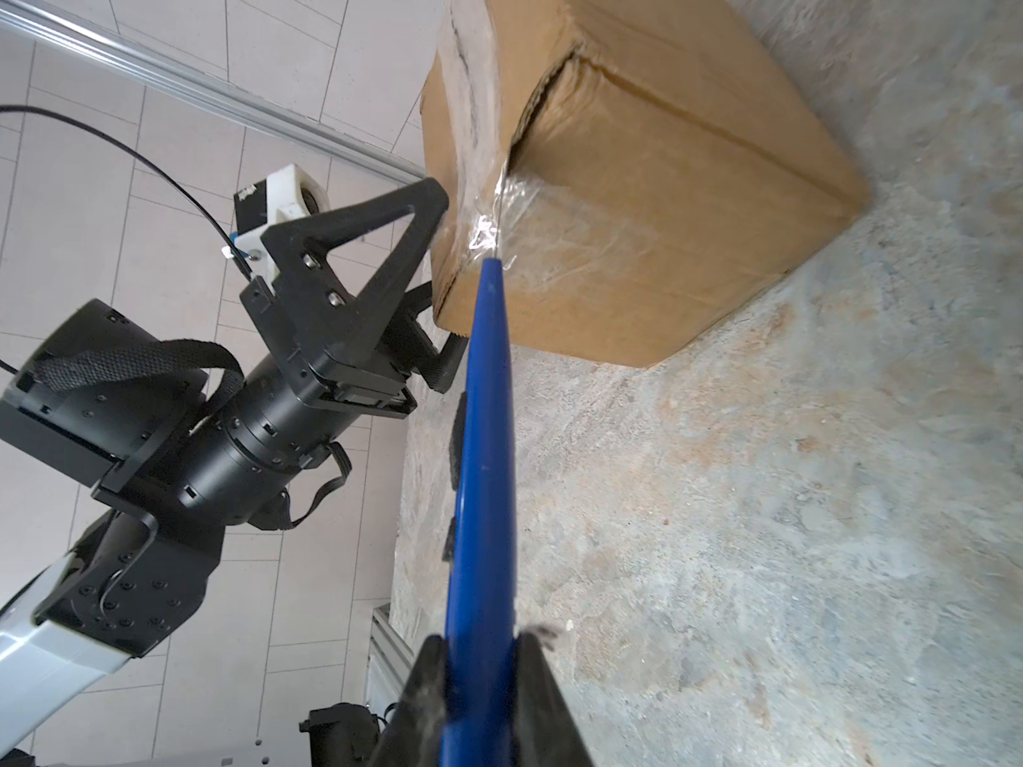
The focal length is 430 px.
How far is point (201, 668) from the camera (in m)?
0.631
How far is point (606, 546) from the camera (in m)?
0.310
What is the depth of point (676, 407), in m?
0.272
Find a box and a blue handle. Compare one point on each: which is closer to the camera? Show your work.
Box: at (636, 161), depth ≈ 15.7 cm
Blue handle: at (483, 565), depth ≈ 8.4 cm
Depths: 8.4 < 15.7
Closer: blue handle
